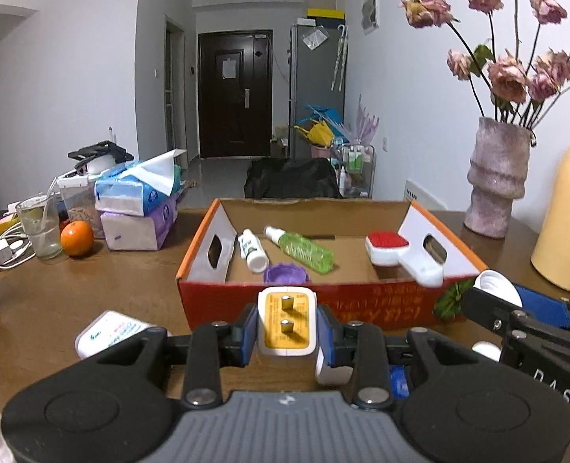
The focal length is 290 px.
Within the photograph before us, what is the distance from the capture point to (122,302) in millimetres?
324

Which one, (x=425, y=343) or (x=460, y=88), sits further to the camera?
(x=460, y=88)

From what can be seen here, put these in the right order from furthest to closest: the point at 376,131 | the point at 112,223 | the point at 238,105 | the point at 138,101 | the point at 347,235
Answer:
the point at 238,105 > the point at 138,101 > the point at 376,131 > the point at 347,235 > the point at 112,223

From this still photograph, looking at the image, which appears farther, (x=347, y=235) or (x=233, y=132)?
(x=233, y=132)

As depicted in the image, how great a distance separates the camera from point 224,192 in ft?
9.989

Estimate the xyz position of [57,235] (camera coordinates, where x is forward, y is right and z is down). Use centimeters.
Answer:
(41.7, -41.5, 0.4)

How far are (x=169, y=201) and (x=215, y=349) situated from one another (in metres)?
0.475

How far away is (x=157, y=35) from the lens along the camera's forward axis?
2.446 m

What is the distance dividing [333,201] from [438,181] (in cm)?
95.3

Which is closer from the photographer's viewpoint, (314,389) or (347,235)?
(314,389)

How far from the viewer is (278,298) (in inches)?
5.58

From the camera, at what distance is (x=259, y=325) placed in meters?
0.132

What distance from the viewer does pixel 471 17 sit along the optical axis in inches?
28.26

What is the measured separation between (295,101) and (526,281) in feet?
9.105

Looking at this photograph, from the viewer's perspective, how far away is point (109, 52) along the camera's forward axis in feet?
6.463

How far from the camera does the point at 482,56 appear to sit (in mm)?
328

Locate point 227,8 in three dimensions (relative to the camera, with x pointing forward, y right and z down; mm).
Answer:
(3540, -900, -3461)

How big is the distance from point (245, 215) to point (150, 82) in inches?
112.31

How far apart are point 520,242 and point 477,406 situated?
0.649 m

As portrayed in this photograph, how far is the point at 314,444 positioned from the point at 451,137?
1286 mm

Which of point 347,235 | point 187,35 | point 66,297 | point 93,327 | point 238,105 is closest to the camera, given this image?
point 93,327

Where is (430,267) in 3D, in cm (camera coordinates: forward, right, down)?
(24.1, 13.1, 3.2)

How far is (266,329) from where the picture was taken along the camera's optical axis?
13.0 cm
